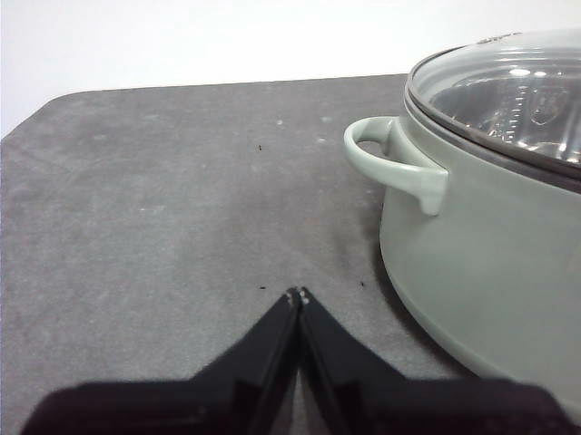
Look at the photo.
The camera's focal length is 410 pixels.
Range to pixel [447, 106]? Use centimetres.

27

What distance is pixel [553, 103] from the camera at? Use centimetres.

30

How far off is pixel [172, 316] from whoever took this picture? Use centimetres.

28

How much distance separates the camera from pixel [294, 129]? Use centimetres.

55

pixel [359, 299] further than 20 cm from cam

Yes.

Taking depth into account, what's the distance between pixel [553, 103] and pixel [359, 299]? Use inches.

8

